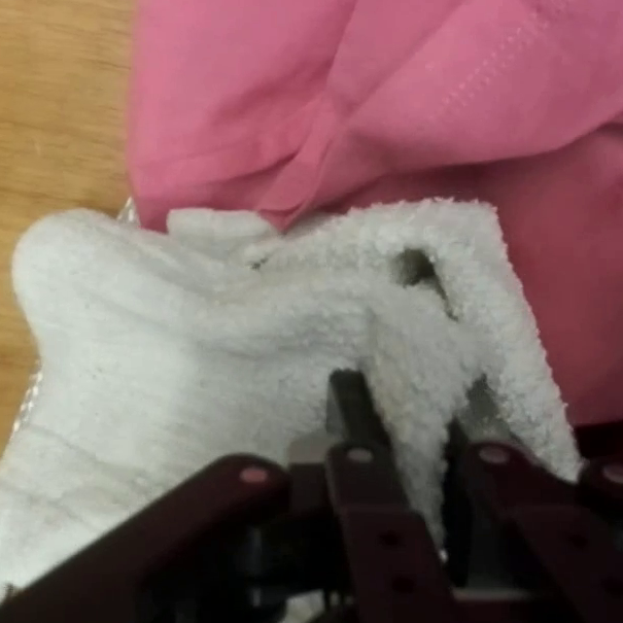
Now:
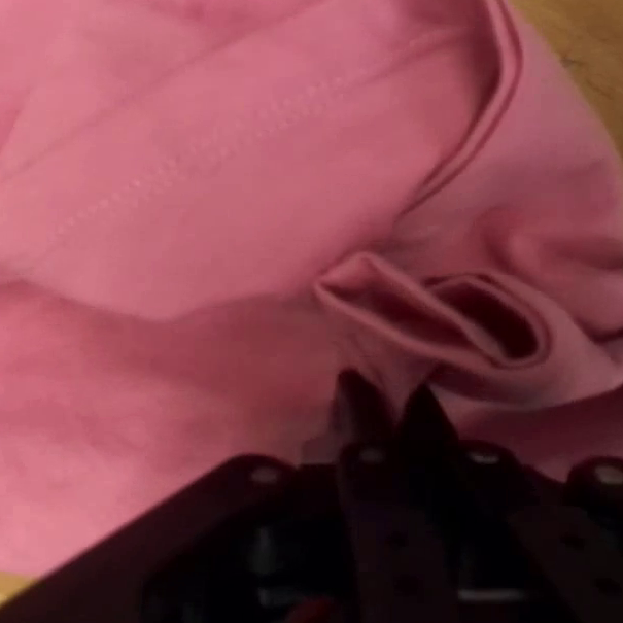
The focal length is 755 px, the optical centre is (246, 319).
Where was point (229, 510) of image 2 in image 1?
on the gripper
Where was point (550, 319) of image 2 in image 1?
out of view
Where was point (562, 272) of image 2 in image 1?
out of view
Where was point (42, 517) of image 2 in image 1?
hidden
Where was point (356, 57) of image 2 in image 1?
out of view
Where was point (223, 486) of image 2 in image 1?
on the gripper
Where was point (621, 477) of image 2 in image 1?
on the gripper
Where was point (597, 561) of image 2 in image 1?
on the gripper
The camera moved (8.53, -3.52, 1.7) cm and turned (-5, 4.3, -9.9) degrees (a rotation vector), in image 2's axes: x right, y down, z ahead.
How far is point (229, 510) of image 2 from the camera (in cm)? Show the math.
Same point in image 1: it moves with the camera, so can't triangulate
Depth: about 11.1 cm
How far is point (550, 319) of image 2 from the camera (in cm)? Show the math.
Same point in image 1: out of view, so can't triangulate
Depth: about 16.3 cm
